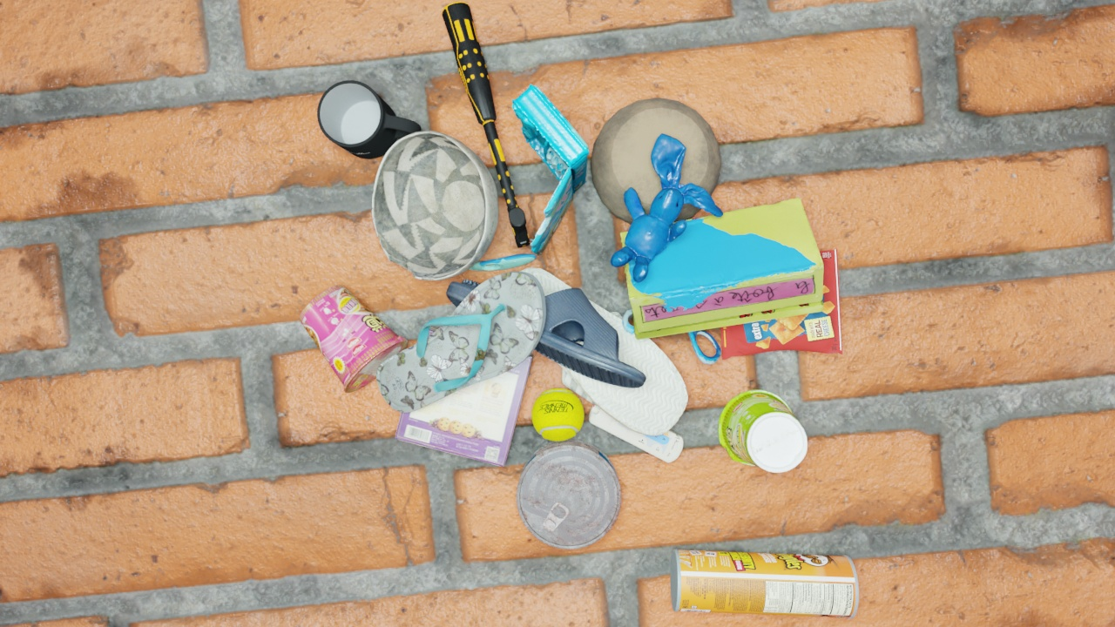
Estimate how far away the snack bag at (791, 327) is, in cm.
99.5
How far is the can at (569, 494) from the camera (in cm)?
100.8
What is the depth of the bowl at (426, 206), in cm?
97.4
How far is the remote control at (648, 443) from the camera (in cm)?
101.7
